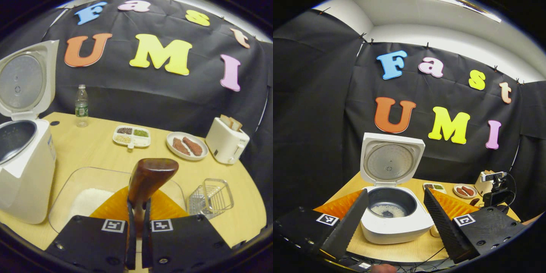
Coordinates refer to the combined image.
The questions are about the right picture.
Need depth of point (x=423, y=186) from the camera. 801 mm
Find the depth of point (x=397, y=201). 503 mm
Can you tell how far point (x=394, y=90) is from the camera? 970 mm
